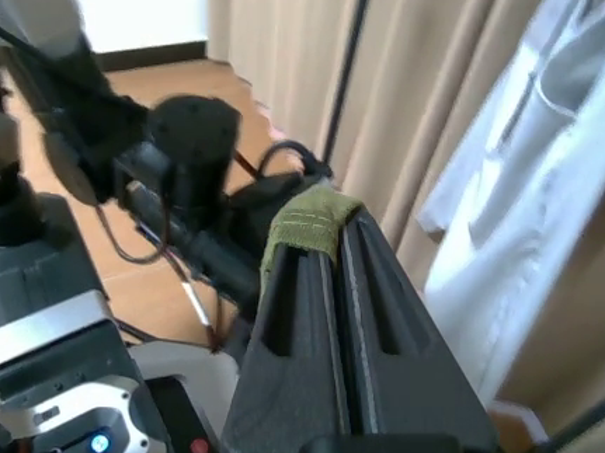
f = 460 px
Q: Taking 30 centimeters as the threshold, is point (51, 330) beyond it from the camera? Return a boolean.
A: true
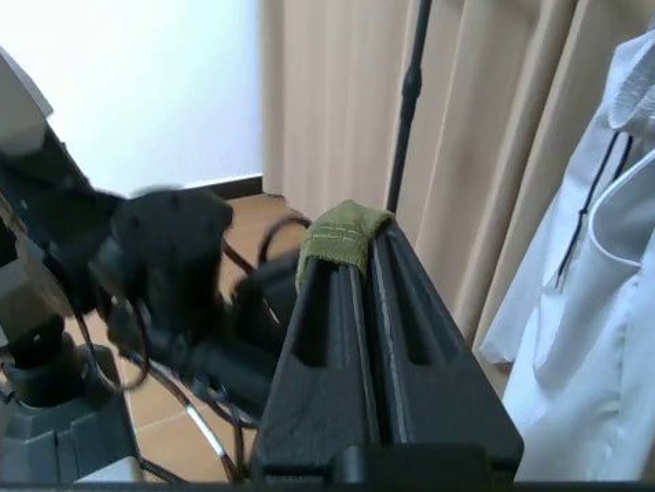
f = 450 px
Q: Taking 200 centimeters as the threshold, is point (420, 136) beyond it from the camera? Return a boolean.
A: false
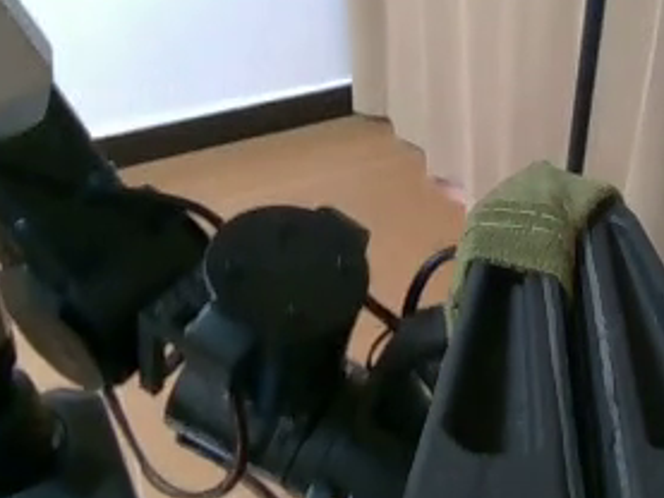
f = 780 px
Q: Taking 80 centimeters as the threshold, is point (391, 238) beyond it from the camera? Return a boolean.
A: true
